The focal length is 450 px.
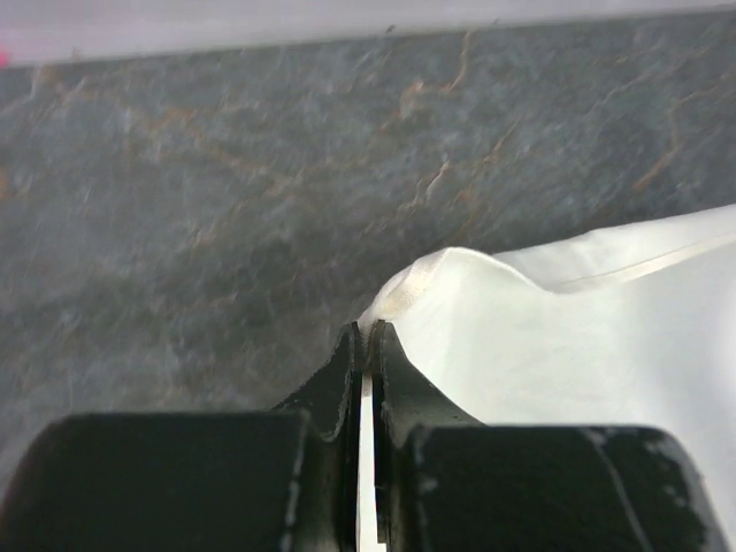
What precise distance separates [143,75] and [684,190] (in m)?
0.48

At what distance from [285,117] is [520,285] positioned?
20.0cm

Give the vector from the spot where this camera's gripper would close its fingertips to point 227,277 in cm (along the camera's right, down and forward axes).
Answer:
(-8.9, -1.9, 12.7)

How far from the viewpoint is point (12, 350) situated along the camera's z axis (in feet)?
0.77

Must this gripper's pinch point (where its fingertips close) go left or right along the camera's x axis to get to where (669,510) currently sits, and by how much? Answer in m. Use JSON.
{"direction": "right", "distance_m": 0.022}

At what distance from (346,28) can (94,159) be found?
20.0 centimetres

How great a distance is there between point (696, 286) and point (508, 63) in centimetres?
24.5

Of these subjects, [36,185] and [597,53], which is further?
[597,53]

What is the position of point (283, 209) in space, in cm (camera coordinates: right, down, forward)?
(-5.9, -4.5, 29.5)

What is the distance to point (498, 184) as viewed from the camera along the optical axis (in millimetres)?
359

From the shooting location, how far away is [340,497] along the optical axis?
0.06 m

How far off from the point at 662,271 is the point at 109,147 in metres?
0.41

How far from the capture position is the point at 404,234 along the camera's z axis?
323 millimetres

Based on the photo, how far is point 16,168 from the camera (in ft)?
0.81

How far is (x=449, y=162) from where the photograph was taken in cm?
34.6

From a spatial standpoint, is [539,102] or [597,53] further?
[597,53]

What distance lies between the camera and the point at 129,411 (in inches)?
9.75

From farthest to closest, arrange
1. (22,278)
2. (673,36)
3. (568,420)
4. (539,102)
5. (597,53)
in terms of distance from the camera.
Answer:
(673,36) > (597,53) > (539,102) > (568,420) > (22,278)

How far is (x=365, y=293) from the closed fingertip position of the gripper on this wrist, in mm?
157

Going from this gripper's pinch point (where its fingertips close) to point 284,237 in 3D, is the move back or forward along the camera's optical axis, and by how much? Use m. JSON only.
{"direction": "forward", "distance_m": 0.143}

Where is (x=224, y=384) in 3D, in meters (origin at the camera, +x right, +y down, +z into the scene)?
(-0.089, 0.063, 0.267)

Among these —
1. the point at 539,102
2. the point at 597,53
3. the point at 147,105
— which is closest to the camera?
the point at 147,105

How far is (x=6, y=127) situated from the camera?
0.25m

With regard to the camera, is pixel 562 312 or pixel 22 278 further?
pixel 562 312

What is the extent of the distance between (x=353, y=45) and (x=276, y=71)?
0.212 ft

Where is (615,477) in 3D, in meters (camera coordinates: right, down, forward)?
(0.017, 0.014, 0.031)

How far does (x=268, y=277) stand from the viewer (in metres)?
0.28
